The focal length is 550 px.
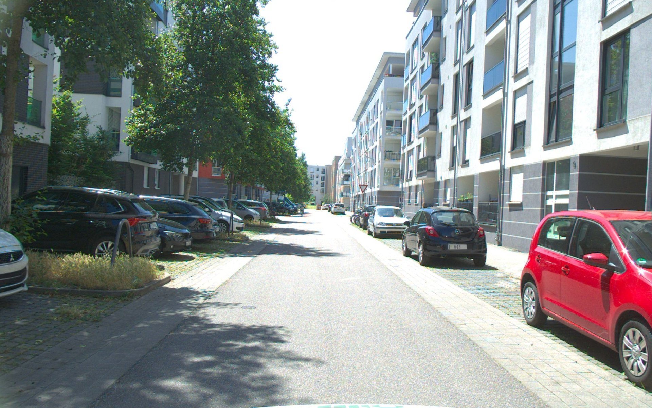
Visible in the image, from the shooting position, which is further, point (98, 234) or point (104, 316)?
point (98, 234)

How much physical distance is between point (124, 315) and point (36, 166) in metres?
15.9

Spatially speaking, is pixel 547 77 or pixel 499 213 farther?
pixel 499 213

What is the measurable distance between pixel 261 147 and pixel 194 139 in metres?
13.6

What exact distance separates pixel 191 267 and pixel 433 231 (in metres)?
6.04

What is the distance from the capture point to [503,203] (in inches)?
878

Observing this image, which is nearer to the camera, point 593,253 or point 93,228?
point 593,253

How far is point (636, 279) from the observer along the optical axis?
16.5 feet

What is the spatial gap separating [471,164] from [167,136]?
47.8 ft

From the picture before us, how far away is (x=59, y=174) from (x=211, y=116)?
809cm

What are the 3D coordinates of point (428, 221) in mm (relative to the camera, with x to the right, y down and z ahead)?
(2482, 499, 14051)

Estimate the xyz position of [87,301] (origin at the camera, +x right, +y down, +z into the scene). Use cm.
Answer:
(-350, 137, 786)

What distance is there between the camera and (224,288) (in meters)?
9.40

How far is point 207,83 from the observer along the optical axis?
805 inches

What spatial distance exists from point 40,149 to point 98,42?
14292 mm

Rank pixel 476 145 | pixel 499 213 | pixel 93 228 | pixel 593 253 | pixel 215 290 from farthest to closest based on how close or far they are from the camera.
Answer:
pixel 476 145 > pixel 499 213 > pixel 93 228 > pixel 215 290 > pixel 593 253

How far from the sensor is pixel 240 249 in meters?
18.2

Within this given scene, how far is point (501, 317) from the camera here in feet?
24.8

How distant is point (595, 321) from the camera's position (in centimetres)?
563

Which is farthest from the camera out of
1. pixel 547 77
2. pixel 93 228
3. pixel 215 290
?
pixel 547 77

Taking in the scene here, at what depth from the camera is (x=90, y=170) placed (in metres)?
25.3

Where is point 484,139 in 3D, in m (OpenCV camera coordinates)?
(7.14, -2.71, 25.50)

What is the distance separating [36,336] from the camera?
230 inches
